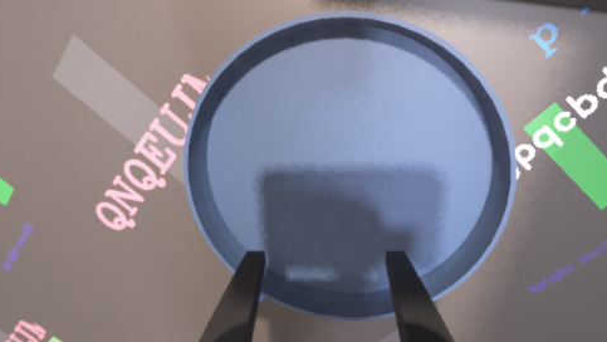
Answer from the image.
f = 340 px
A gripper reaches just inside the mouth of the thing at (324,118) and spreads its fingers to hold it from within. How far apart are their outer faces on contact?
12.4 cm

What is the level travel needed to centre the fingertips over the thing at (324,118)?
1.4 cm

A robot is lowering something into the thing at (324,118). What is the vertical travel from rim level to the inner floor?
1.5 cm

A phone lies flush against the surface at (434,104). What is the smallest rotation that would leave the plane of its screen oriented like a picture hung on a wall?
90°

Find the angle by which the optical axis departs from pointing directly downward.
23°

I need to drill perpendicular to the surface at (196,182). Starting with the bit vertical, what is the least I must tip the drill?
85°

